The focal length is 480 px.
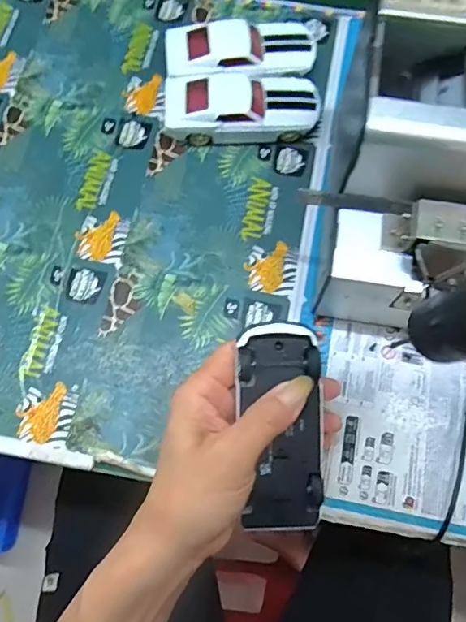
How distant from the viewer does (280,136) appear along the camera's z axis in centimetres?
40.9

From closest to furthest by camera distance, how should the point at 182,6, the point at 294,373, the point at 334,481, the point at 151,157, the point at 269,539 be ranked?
the point at 294,373 < the point at 334,481 < the point at 151,157 < the point at 182,6 < the point at 269,539

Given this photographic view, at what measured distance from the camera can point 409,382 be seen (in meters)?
0.35

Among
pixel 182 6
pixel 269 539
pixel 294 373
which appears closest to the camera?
pixel 294 373

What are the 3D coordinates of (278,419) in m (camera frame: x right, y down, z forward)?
(0.026, 0.062, 0.272)

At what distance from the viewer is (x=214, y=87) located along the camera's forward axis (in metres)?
0.39

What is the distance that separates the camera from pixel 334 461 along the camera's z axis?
33.8 centimetres

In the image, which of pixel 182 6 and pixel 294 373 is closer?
pixel 294 373

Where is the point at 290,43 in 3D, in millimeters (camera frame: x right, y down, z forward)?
(51, -238, 425)

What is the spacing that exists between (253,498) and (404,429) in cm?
12.5

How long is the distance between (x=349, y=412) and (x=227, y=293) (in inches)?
5.03

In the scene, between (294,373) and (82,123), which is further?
(82,123)

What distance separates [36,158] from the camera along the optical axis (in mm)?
417

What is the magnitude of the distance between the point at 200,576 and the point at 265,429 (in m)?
0.38

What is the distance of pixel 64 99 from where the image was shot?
43.4 cm

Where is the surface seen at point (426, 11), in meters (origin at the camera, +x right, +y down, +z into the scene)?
(0.110, -0.171, 0.273)

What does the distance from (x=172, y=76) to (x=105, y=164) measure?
93 mm

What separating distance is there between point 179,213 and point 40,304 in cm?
13.3

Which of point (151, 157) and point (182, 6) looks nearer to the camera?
point (151, 157)

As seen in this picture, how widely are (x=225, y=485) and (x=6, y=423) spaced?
0.615ft

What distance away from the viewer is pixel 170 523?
25.5cm

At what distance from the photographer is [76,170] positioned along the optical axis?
41.2cm

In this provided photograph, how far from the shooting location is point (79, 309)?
376 mm
